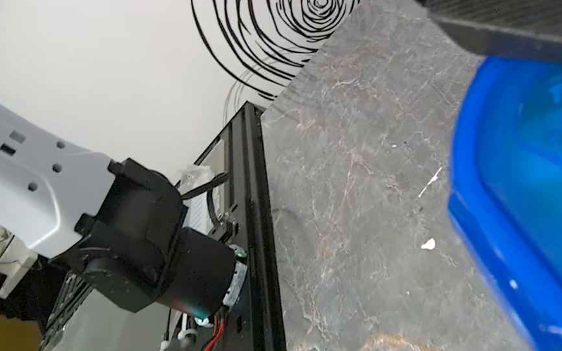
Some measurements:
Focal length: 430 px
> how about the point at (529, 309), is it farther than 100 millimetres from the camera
no
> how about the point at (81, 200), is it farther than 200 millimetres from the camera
yes
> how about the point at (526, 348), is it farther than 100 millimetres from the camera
yes
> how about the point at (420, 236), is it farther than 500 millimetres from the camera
no
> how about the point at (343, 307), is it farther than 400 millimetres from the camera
no
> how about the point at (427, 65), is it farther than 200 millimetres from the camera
yes
